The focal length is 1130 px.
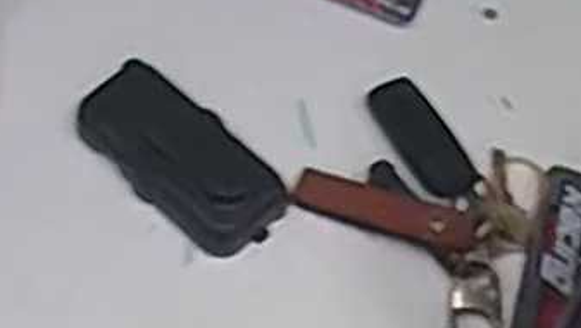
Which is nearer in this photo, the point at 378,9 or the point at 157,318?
the point at 157,318

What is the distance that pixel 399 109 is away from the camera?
1.863 feet

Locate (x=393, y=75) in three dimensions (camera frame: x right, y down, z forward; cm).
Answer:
(5.3, -4.6, 58.5)

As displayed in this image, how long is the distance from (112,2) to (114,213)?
123mm

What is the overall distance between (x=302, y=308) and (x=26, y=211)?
0.135 meters

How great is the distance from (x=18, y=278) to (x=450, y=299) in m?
0.196

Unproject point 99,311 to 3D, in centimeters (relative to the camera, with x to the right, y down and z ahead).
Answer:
(-8.5, 6.5, 50.0)

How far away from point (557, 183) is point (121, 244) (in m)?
0.214

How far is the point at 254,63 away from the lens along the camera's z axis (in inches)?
22.87

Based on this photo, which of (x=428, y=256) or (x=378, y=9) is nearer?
(x=428, y=256)

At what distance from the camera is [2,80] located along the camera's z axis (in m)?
0.546

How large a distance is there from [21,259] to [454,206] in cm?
20.3

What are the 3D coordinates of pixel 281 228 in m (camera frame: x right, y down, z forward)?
(-0.004, 0.030, 0.530)

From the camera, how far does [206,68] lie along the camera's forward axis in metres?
0.574

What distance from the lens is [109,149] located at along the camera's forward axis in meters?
0.537

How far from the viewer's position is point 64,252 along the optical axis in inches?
20.14

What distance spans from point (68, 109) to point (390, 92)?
16.1cm

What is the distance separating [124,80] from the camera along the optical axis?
0.547 metres

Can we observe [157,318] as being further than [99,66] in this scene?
No

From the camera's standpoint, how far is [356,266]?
521 millimetres

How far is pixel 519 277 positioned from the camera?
0.531 meters
